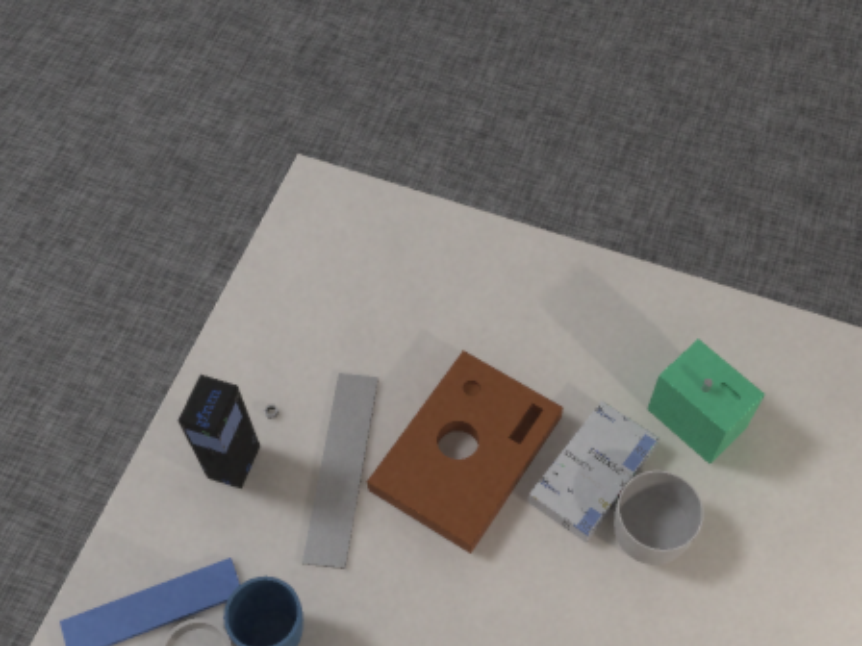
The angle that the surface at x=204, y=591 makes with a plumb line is 90°.
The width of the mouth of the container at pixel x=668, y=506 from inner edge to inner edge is 5.9 centimetres.
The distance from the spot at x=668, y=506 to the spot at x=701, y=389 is 9.4 centimetres.
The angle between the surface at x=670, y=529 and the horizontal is 0°.
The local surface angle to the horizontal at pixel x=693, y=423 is 90°.
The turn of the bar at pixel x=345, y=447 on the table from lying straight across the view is 82°.
